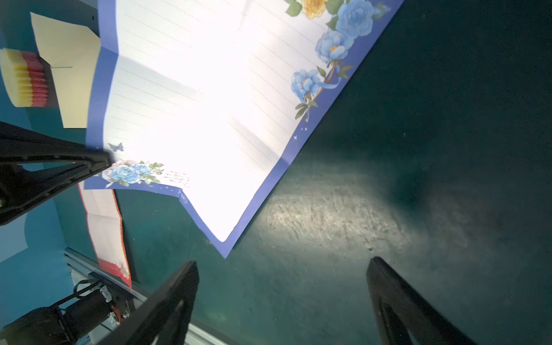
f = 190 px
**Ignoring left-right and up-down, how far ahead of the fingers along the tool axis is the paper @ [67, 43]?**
around 27.3 cm

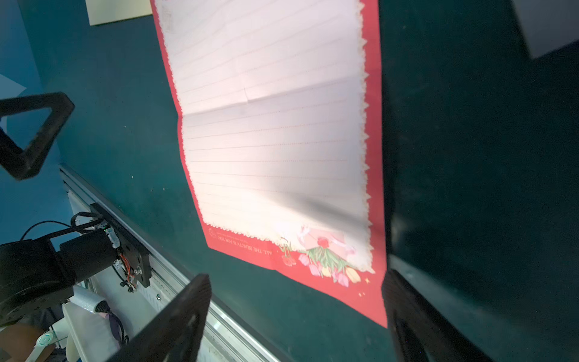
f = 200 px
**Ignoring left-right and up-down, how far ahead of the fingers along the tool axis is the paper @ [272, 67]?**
around 6.7 cm

